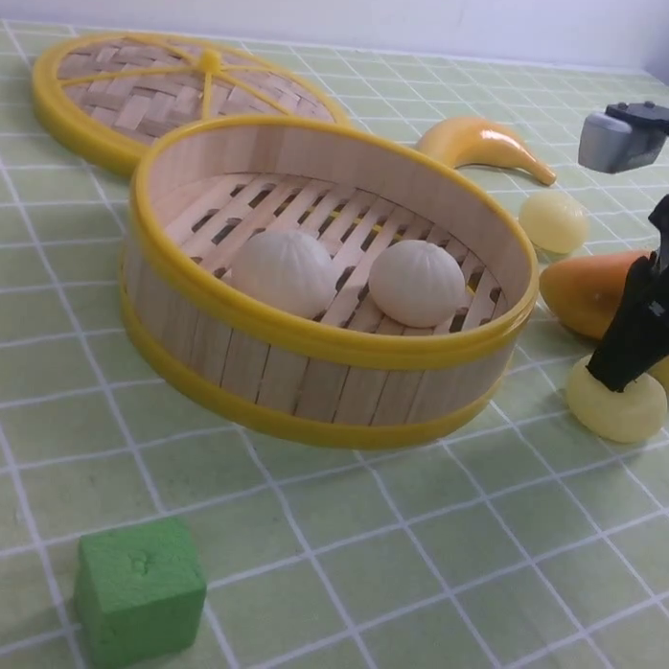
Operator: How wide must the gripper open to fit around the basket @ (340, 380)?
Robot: 7.7 in
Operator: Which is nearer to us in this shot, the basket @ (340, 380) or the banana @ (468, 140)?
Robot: The basket
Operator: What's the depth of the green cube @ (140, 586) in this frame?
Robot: 11.4 in
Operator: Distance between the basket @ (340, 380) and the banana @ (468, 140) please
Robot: 13.9 in
